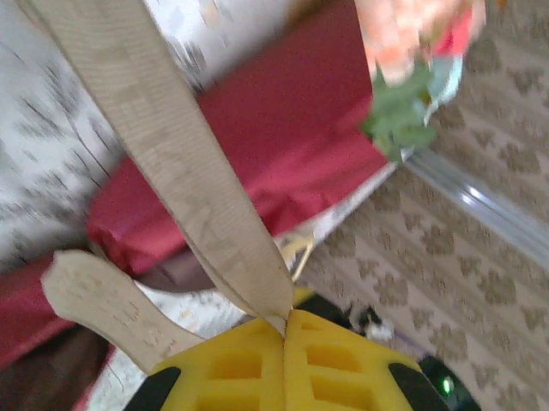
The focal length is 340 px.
> Is pixel x=18, y=212 nearer to the point the photo was taken from than pixel x=336, y=247?
yep
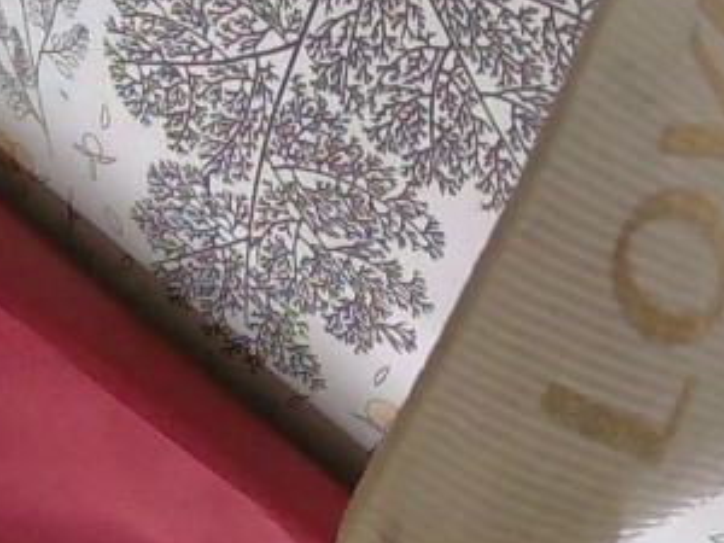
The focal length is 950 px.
> Is pixel x=686, y=61 nearer to the point the photo was taken from than pixel x=363, y=322?
yep
